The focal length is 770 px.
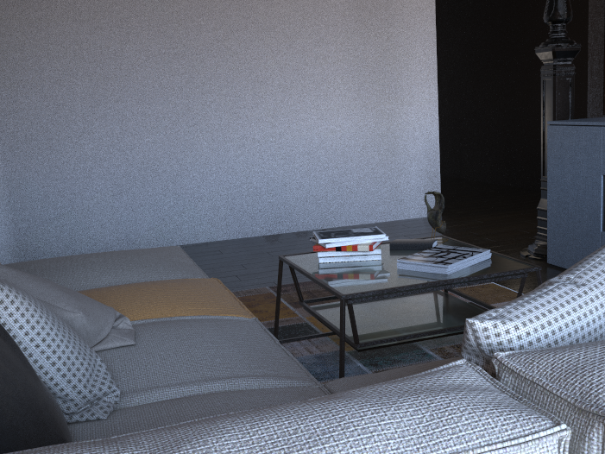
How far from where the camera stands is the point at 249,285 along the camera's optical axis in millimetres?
4461

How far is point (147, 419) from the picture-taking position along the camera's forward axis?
1.55 m

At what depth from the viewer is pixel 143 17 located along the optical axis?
5645 mm

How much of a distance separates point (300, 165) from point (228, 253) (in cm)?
107

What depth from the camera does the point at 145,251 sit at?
362cm

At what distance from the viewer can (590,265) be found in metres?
1.31

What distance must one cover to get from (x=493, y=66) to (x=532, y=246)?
4.08 metres

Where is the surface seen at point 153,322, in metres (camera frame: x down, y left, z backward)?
(0.28, 0.44, -2.30)

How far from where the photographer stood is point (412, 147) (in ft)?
21.0

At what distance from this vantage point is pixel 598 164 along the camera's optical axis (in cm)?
390

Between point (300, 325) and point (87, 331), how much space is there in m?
1.71

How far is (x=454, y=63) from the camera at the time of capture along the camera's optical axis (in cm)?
914

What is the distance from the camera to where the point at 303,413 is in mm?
906

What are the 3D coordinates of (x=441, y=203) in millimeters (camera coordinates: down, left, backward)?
(-100, -584, -3193)

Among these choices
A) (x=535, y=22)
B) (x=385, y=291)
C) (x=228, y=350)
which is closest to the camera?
(x=228, y=350)

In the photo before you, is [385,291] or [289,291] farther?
[289,291]

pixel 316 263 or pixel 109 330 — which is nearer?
pixel 109 330

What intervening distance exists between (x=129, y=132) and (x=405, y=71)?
7.38 feet

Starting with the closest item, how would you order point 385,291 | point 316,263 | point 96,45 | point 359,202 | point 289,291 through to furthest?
point 385,291 < point 316,263 < point 289,291 < point 96,45 < point 359,202

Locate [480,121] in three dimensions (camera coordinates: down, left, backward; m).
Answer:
(-1.21, -2.03, -8.69)

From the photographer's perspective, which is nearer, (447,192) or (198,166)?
(198,166)

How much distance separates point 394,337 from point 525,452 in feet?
5.71

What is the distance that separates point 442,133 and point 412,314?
6990 millimetres
